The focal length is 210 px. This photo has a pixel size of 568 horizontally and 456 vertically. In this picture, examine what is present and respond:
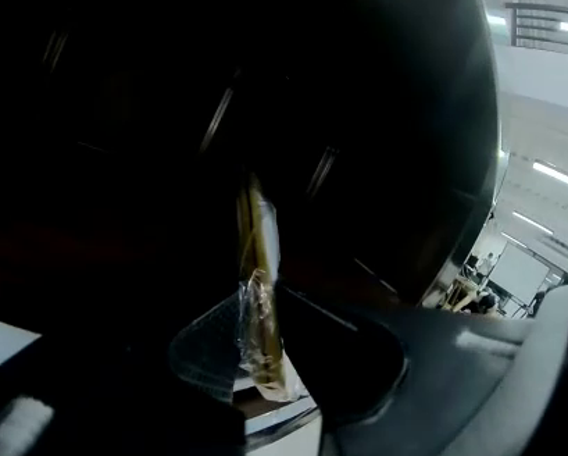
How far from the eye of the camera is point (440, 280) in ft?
1.225

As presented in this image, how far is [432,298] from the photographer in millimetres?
382

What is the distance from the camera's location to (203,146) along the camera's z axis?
1.313 feet

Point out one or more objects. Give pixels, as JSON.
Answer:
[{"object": "slipper", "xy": [257, 235]}]

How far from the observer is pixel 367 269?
488mm

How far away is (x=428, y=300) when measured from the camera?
0.387 metres

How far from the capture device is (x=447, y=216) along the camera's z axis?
0.375 meters

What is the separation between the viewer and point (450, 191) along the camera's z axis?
369mm
